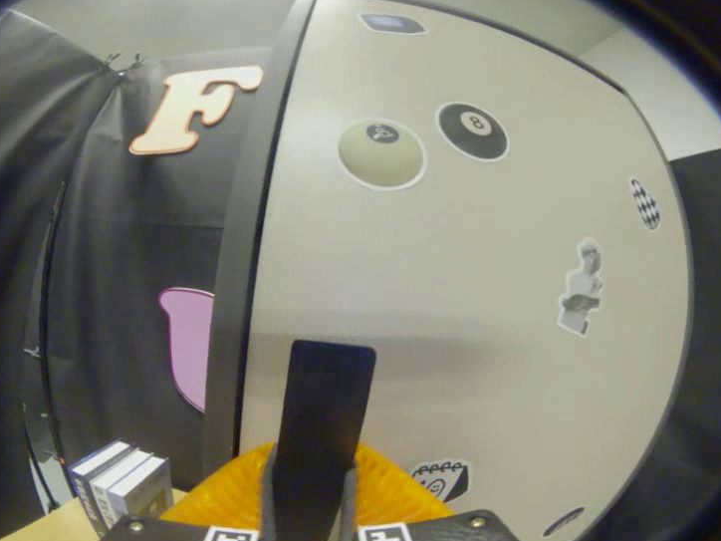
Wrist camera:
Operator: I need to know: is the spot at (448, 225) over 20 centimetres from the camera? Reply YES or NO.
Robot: NO
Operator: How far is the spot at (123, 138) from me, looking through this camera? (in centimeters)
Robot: 57.9 centimetres
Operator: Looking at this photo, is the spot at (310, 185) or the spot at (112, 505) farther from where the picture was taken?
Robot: The spot at (112, 505)
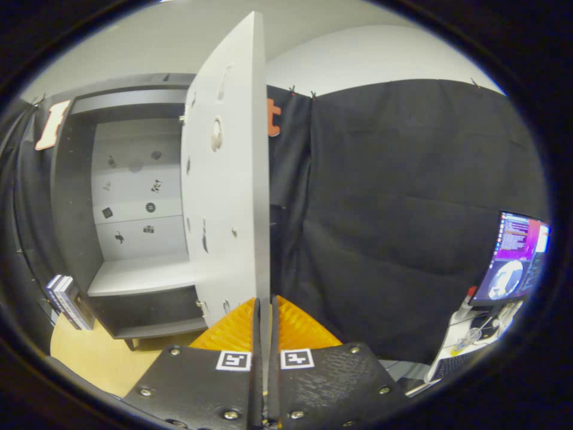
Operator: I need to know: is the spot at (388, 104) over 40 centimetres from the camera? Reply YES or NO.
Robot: YES
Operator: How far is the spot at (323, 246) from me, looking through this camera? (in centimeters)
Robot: 101.2 centimetres
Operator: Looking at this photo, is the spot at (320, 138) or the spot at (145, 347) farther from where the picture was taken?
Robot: The spot at (320, 138)
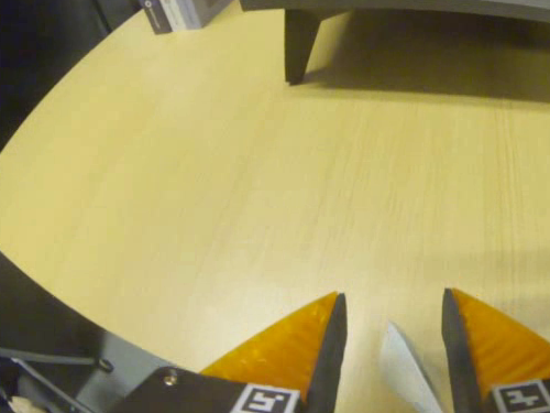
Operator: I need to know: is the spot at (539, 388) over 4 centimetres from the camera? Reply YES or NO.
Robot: YES
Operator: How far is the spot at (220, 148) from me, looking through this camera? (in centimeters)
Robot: 33.2 centimetres
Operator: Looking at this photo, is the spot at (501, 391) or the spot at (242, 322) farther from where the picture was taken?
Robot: The spot at (242, 322)
